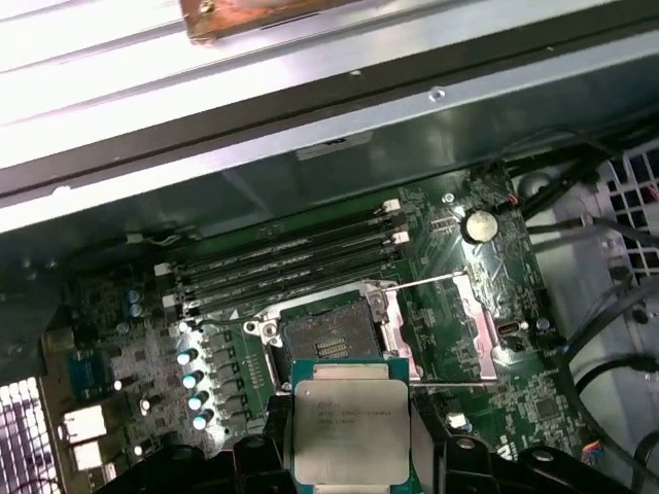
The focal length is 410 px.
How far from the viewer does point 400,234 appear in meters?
0.249

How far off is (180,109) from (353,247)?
16.2 centimetres

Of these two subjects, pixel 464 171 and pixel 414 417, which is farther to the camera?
pixel 464 171

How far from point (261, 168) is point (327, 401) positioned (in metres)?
0.092

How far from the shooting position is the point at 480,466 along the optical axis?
101 mm

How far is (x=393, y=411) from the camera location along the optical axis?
149 mm

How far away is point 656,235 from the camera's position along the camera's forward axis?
243 millimetres

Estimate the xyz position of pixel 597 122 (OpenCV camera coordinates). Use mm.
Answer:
(164, -78, 246)

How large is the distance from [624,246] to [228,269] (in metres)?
0.264

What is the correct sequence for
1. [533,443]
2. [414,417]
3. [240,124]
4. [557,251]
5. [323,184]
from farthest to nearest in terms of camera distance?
[557,251] → [533,443] → [323,184] → [414,417] → [240,124]

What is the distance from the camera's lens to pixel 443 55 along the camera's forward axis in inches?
4.68

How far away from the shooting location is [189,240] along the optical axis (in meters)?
0.267

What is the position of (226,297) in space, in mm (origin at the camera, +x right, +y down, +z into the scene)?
(-66, 30, 265)

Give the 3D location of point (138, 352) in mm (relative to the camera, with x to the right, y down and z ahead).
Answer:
(-122, 66, 263)

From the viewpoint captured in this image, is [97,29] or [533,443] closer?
[533,443]

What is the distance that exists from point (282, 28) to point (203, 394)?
0.860ft

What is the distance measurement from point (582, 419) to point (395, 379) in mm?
182

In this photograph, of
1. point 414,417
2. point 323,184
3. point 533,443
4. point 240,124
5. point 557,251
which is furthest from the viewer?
point 557,251

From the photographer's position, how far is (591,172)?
0.277m

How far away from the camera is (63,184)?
0.120 metres

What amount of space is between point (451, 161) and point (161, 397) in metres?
0.236

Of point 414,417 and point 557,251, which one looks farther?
point 557,251

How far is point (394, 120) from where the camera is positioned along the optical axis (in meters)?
0.120
